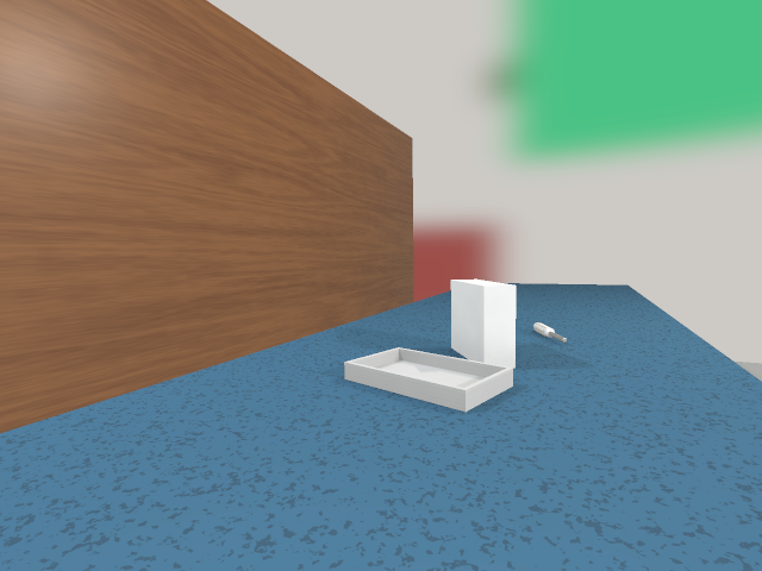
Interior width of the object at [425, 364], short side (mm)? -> 72
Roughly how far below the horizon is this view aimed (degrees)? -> 4
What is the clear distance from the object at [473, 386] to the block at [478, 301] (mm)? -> 30
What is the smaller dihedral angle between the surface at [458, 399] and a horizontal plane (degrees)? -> 90
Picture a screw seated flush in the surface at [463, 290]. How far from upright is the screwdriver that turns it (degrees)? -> 90
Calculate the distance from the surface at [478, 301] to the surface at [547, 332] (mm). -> 194
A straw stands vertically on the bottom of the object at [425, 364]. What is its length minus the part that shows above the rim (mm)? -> 12
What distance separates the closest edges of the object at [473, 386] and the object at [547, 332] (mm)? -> 189
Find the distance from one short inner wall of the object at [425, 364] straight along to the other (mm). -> 123
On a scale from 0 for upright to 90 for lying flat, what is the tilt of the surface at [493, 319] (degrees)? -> 0
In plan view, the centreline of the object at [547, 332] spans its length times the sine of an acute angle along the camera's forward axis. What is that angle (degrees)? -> 89
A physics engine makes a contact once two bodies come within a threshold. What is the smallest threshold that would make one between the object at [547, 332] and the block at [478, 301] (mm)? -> 103
